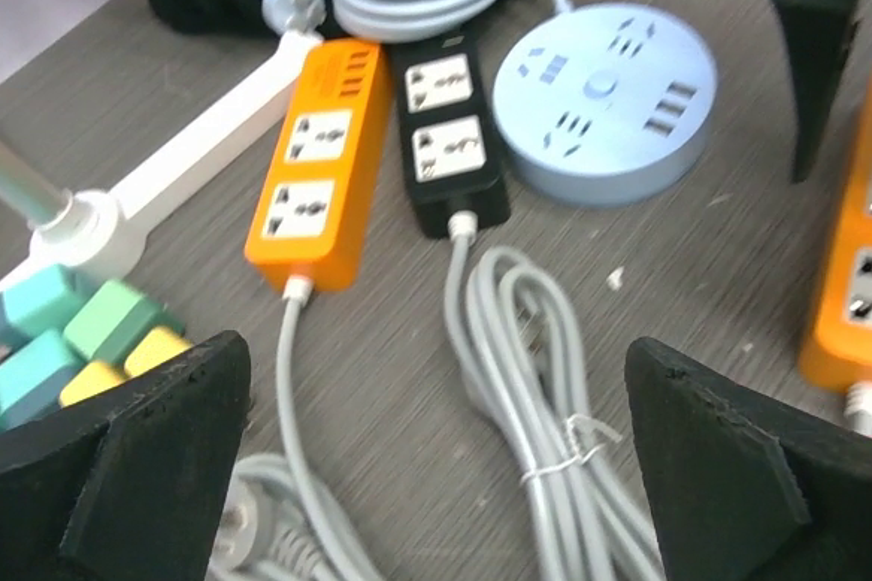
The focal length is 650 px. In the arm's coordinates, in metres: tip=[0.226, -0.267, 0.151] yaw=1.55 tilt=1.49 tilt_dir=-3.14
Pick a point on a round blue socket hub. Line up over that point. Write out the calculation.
Round blue socket hub: at (603, 94)
Going straight down, the gripper lands at: (523, 506)
Gap right in the picture: about 0.058 m
Gap up in the picture: about 0.180 m
Picture right, in the arm's axes = (cos(yaw), sin(yaw)) = (cos(1.55), sin(1.55)) = (0.021, 1.000)
Picture up, in the arm's axes = (-sin(yaw), cos(yaw)) = (-1.000, 0.021)
Move = gap right * picture right + gap up * picture up = 0.058 * (0.021, 1.000) + 0.180 * (-1.000, 0.021) = (-0.179, 0.062) m
New position = tip + move = (0.226, -0.267) + (-0.179, 0.062) = (0.047, -0.205) m
Length of the move = sqrt((-0.179)^2 + 0.062^2) = 0.189 m
Lined up already (within 0.02 m)? 0.189 >= 0.02, so no
